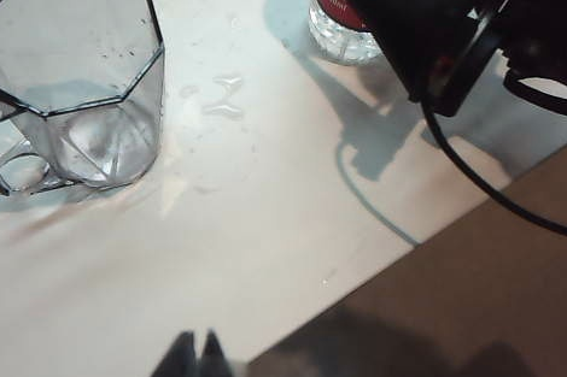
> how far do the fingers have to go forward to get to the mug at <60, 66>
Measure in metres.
approximately 0.224 m
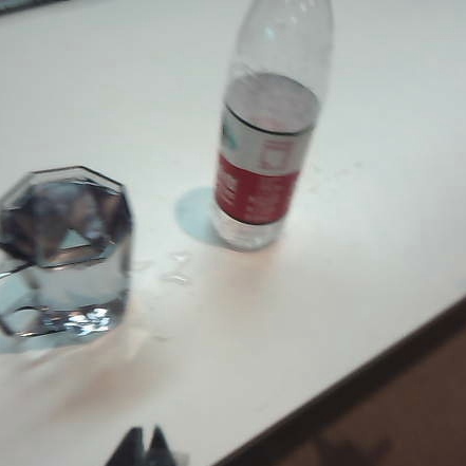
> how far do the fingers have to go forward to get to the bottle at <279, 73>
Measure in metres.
approximately 0.244 m
